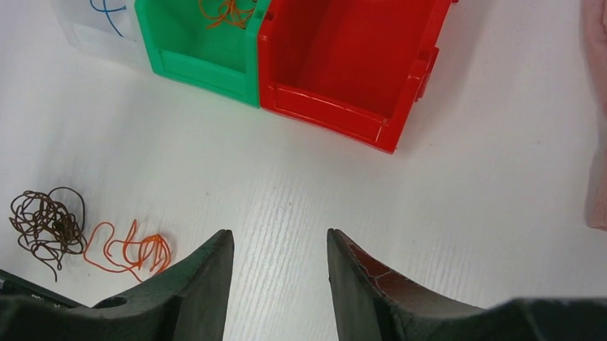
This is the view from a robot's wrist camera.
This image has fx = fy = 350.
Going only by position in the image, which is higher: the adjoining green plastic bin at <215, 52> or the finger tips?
the adjoining green plastic bin at <215, 52>
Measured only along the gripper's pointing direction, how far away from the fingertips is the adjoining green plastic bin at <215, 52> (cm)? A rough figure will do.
26 cm
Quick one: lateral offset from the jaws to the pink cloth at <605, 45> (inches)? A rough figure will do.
9 in right
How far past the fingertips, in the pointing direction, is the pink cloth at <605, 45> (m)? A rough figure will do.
0.16 m
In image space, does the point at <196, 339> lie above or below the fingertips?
below
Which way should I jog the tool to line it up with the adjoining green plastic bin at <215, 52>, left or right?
left
